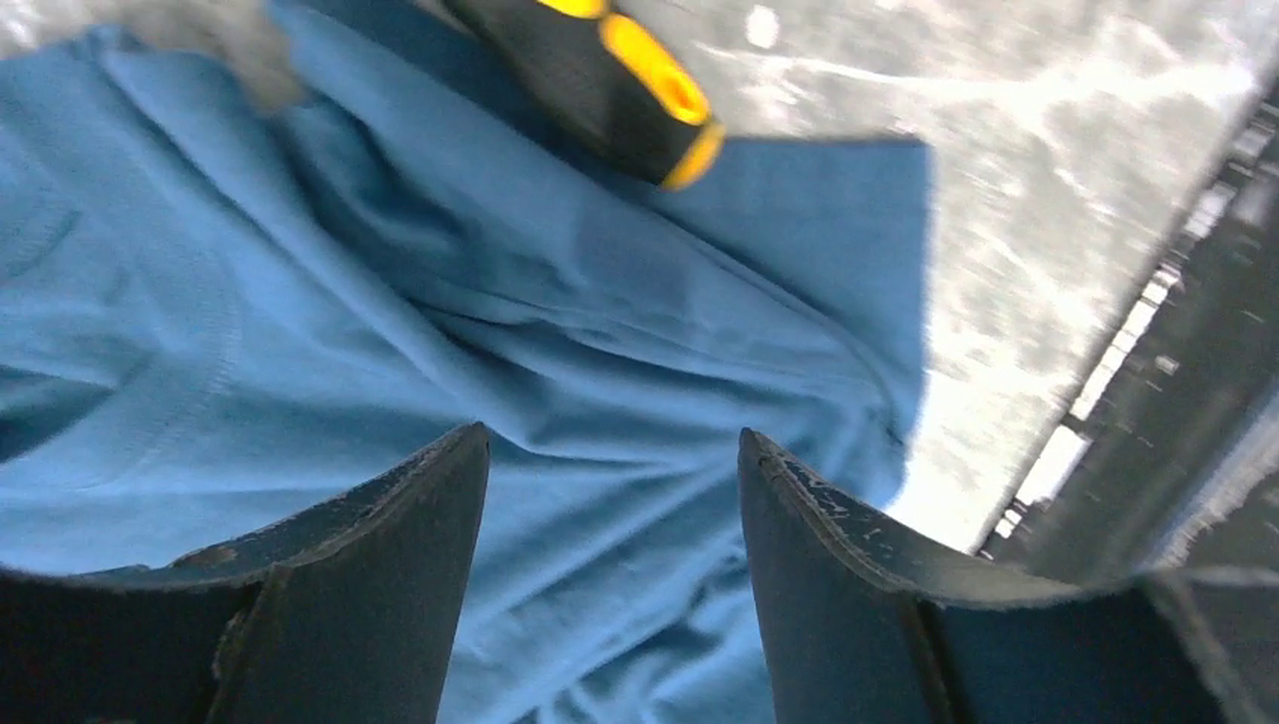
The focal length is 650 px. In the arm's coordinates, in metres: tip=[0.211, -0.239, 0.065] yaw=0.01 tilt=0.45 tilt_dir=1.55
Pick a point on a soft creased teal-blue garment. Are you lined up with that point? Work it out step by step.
Soft creased teal-blue garment: at (312, 282)
Going straight down, the gripper lands at: (616, 357)
Offset right in the image ≈ -0.087 m
Offset up in the image ≈ 0.022 m
Image right, in the arm's axes = (cos(yaw), sin(yaw)) = (cos(0.01), sin(0.01)) = (1.000, 0.010)
Image up, in the arm's axes = (-sin(yaw), cos(yaw)) = (-0.010, 1.000)
Move = offset right × image right + offset up × image up = -0.087 × (1.000, 0.010) + 0.022 × (-0.010, 1.000) = (-0.087, 0.021) m
Goal = tip + move = (0.211, -0.239) + (-0.087, 0.021) = (0.124, -0.218) m
Distance to move = √((-0.087)² + 0.021²) = 0.089 m
Lined up (within 0.02 m)? 0.089 ≥ 0.02, so no
